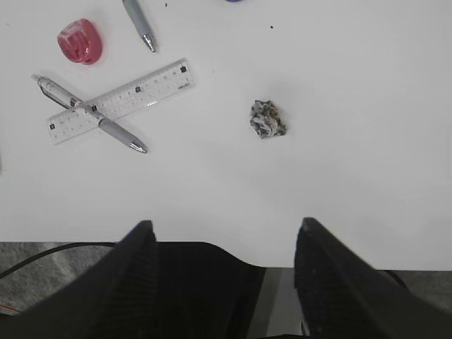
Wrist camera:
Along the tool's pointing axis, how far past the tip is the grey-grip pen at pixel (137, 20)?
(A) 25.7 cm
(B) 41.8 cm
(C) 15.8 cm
A
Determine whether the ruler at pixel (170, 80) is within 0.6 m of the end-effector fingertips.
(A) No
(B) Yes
B
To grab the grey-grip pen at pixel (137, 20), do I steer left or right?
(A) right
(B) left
B
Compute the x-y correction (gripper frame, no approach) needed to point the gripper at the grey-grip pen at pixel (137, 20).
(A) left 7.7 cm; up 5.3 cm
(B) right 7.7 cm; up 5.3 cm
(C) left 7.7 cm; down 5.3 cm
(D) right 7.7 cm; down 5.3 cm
A
